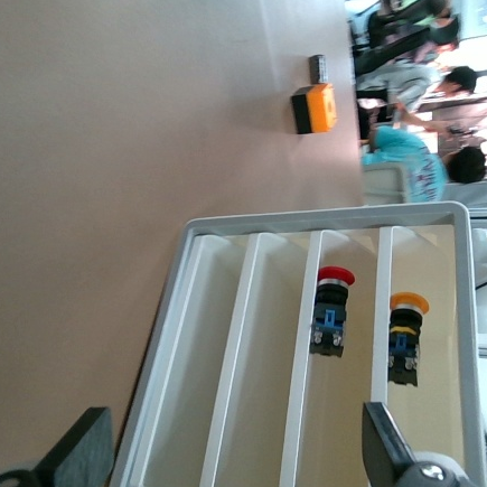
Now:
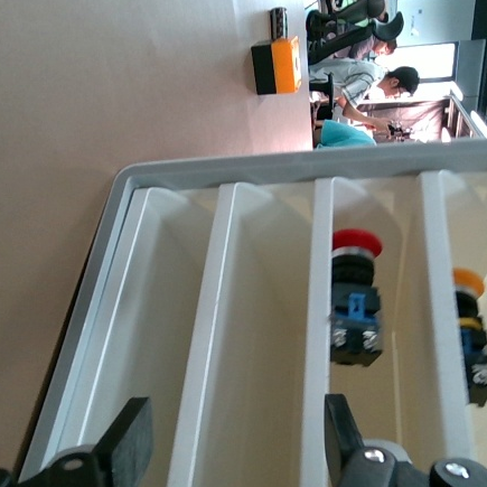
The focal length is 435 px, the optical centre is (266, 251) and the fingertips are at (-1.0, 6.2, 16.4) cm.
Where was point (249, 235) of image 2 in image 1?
[272, 265]
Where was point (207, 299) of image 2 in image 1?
[238, 310]
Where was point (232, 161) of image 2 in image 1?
[258, 218]
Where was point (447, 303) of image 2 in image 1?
[384, 318]
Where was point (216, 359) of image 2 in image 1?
[244, 348]
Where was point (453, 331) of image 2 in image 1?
[386, 337]
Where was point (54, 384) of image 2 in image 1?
[147, 362]
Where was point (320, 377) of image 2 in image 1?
[302, 364]
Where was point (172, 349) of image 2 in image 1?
[222, 341]
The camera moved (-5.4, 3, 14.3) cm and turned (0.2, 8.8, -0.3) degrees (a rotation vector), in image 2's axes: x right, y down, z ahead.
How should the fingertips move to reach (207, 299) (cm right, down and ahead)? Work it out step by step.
In image 1: (238, 310)
Lens distortion: small
Without the rotation = (238, 310) rotated by (-0.2, -8.8, 0.3) degrees = (169, 313)
Disparity in x = 169 - 207 = -38 px
Pixels from centre = 169 - 266 = -97 px
Depth = (focal length · move right - pixels from centre · move ahead) / disparity = (435 · (-5.4) - (-97) · 14.3) / (-38) = (-2349 - (-1387.1)) / (-38) = -961.9 / (-38) = 25.3 cm
Right of the camera = (x - centre x) · depth / focal length = (207 - 266) · 25.3 / 435 = -3.4 cm
Down from the camera = (y - centre y) · depth / focal length = (299 - 251) · 25.3 / 435 = 2.8 cm
From the fingertips = (right, down, depth) - fingertips = (-3.4, 2.8, 25.3) - (-1.0, 6.2, 16.4) = (-2.4, -3.4, 8.9) cm
Between the fingers? no
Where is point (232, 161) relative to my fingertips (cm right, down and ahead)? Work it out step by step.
In image 1: (258, 218)
Lens distortion: small
Without the rotation = (258, 218) rotated by (-0.2, -8.8, 0.3) degrees = (191, 219)
Disparity in y = 219 - 161 = 58 px
Pixels from centre = 219 - 251 = -32 px
Depth = (focal length · move down - pixels from centre · move ahead) / disparity = (435 · 3 - (-32) · 14.3) / 58 = (1305 - (-457.6)) / 58 = 1762.6 / 58 = 30.4 cm
Right of the camera = (x - centre x) · depth / focal length = (232 - 266) · 30.4 / 435 = -2.4 cm
Down from the camera = (y - centre y) · depth / focal length = (161 - 251) · 30.4 / 435 = -6.3 cm
From the fingertips = (right, down, depth) - fingertips = (-2.4, -6.3, 30.4) - (-1.0, 6.2, 16.4) = (-1.4, -12.5, 14.0) cm
Between the fingers? no
